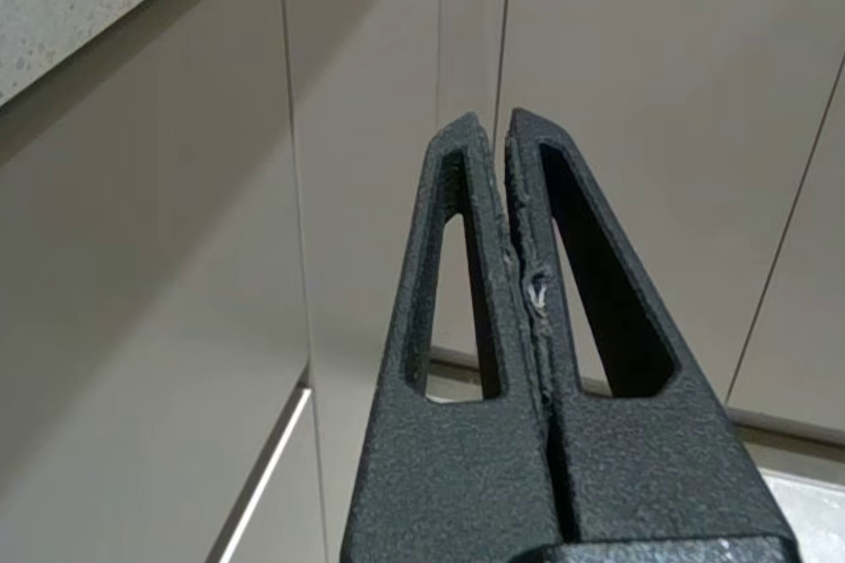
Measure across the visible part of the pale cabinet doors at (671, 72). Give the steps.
True span ≈ 31.7 cm
Edge pixels: (505, 16), (822, 123)
Span in the image = sqrt((822 - 505)^2 + (123 - 16)^2) = 335 px
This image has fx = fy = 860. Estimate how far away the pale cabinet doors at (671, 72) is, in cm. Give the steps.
Distance from the camera = focal length * true span / span in the image = 860 * 31.7 / 335 = 81.4 cm
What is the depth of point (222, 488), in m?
0.490
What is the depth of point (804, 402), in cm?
102.5
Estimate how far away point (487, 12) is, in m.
0.830
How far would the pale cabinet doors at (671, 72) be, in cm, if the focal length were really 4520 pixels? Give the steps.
Distance from the camera = focal length * true span / span in the image = 4520 * 31.7 / 335 = 427.7 cm
